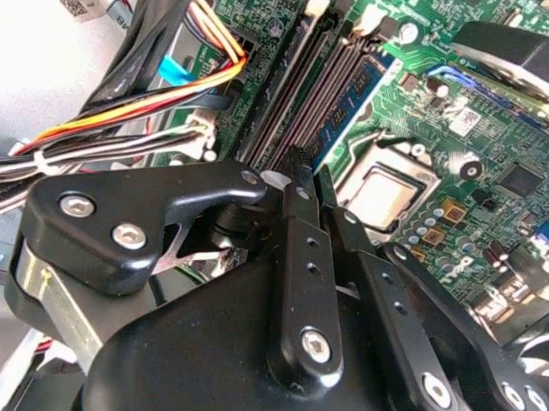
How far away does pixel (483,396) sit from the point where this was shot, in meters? 0.083 meters.
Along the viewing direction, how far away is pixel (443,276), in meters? 0.241 meters.
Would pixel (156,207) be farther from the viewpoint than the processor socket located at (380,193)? No.
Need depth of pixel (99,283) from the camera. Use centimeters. 7.1 centimeters.
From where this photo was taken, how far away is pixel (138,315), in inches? 2.9 inches.
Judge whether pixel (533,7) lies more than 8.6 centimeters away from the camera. Yes.
